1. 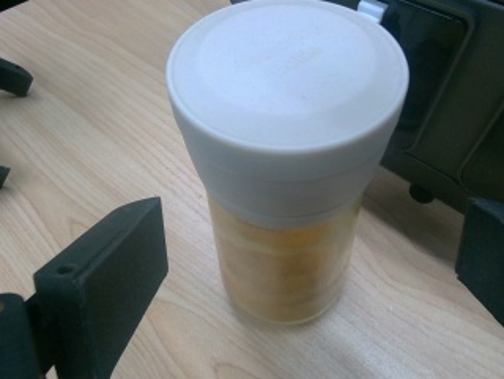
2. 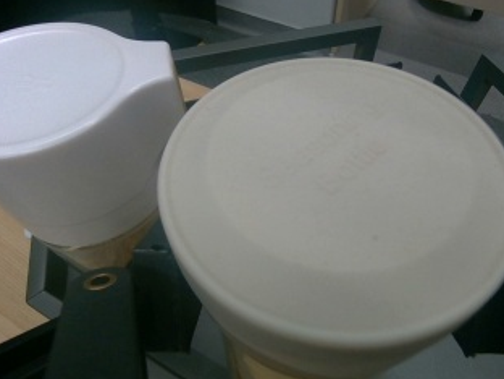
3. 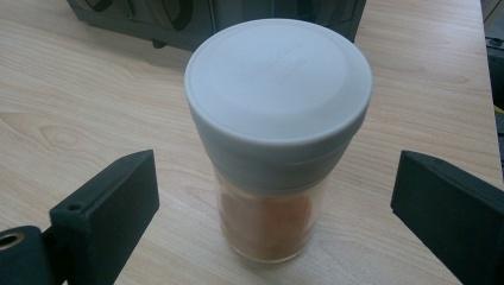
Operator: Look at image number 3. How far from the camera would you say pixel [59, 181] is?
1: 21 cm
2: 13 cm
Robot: 1: 21 cm
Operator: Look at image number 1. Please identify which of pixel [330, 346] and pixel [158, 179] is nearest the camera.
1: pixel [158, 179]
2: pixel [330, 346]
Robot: 2: pixel [330, 346]
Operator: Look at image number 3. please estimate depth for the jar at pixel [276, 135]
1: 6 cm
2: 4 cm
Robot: 1: 6 cm
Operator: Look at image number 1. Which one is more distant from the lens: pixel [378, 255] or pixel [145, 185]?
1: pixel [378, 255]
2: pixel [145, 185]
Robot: 2: pixel [145, 185]
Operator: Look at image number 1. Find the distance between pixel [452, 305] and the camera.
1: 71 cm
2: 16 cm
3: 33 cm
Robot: 2: 16 cm
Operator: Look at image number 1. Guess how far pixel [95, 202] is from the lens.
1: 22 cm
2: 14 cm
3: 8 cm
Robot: 1: 22 cm
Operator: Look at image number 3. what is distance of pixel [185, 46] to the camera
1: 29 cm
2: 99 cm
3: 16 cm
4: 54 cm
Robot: 1: 29 cm
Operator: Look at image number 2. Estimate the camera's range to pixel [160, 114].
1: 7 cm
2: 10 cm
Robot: 2: 10 cm
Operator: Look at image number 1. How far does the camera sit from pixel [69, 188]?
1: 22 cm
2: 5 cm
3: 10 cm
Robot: 1: 22 cm
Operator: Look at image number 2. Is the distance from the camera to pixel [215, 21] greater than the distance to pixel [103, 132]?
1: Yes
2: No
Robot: 1: Yes
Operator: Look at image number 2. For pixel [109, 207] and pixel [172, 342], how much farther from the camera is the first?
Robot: 3 cm
